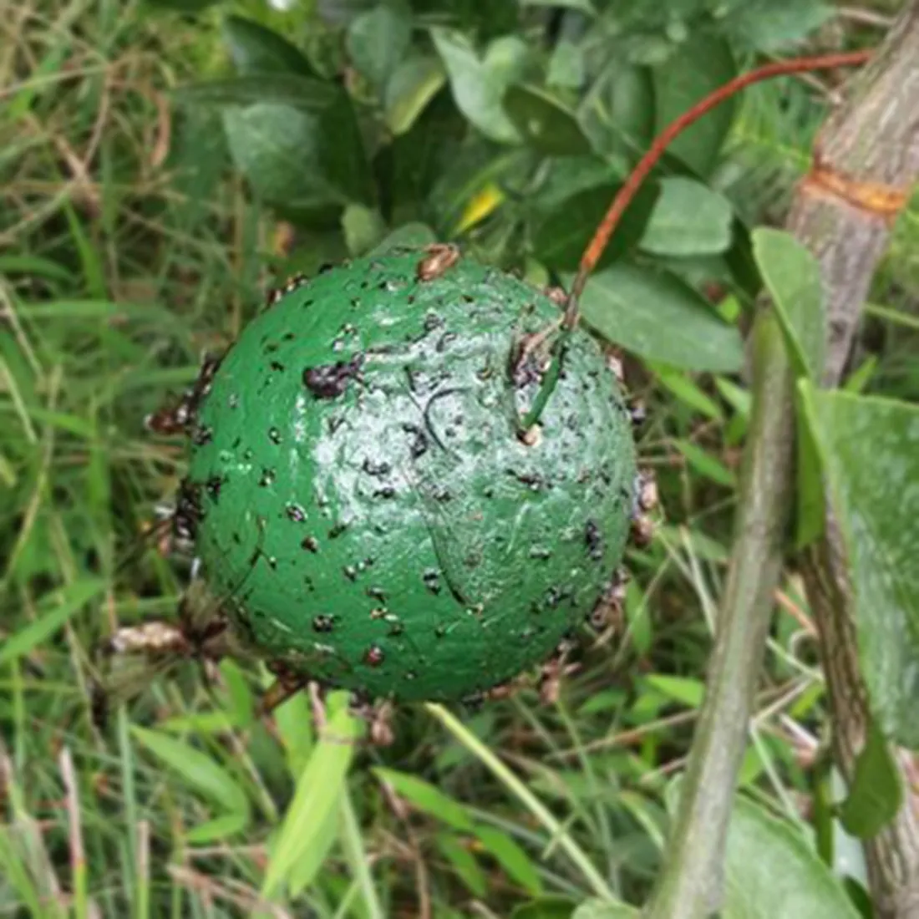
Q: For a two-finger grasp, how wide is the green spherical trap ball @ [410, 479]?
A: Around 8.5 cm.
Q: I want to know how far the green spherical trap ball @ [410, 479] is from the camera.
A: Around 47.5 cm.
